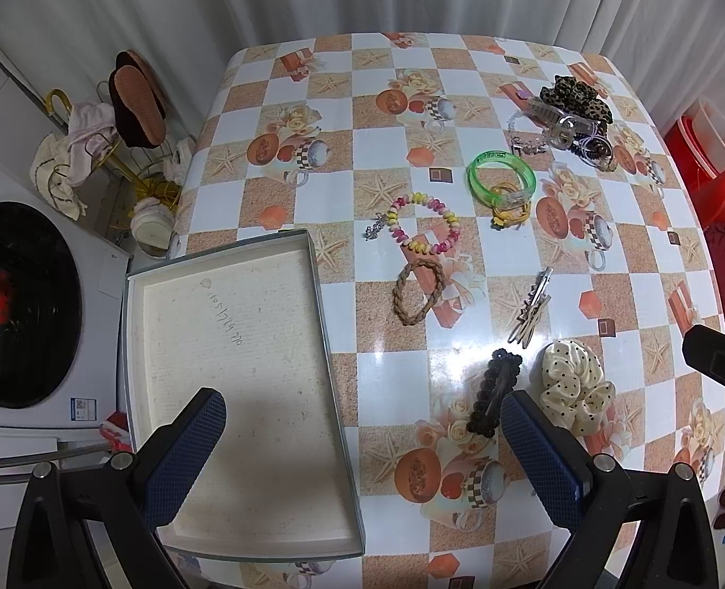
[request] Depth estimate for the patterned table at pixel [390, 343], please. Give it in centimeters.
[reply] 29.6 centimeters.
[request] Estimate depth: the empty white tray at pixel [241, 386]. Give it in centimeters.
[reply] 28.5 centimeters.
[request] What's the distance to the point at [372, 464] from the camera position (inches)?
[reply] 10.5 inches.
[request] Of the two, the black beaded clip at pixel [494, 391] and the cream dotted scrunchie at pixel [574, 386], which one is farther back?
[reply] The black beaded clip.
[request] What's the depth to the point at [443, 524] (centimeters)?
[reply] 24.4 centimeters.
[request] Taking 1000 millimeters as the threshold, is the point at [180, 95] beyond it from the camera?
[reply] No.
